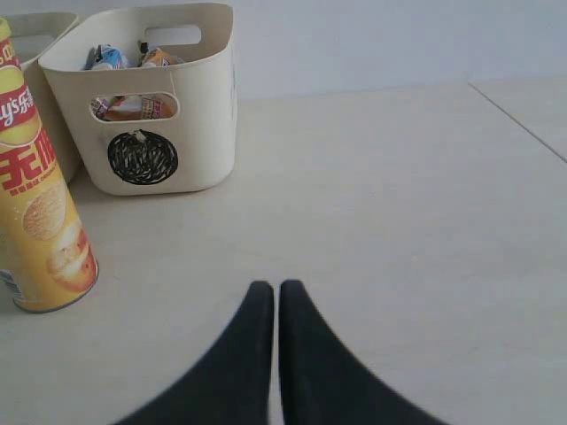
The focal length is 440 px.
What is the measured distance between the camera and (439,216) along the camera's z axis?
16.52 inches

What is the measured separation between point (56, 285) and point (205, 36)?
386mm

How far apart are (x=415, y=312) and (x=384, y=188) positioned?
0.17m

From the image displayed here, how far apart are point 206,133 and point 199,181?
0.188ft

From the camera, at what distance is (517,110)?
1.969ft

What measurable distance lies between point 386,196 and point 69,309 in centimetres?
30.7

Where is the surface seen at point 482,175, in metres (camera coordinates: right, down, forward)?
(0.215, -0.019, 0.473)

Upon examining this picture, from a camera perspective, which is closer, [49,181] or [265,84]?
[49,181]

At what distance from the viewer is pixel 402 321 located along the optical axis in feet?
1.06

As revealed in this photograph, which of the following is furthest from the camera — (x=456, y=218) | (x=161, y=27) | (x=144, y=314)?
(x=161, y=27)

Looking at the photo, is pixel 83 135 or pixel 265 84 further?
pixel 265 84

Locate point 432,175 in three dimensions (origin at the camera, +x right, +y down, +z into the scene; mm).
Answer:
(164, -20, 477)

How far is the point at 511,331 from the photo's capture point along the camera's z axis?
31.1 cm

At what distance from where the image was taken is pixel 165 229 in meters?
0.42

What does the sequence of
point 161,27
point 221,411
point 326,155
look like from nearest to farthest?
point 221,411, point 326,155, point 161,27

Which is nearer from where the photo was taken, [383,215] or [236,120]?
[383,215]

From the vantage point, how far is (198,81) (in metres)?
0.40

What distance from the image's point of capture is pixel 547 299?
0.33 meters

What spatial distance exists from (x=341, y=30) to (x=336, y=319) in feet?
1.46

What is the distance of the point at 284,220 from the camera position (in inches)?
16.75

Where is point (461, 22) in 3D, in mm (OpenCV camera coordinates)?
(256, -246, 632)

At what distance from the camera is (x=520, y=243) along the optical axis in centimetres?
38.5

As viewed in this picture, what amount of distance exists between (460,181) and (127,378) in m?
0.36
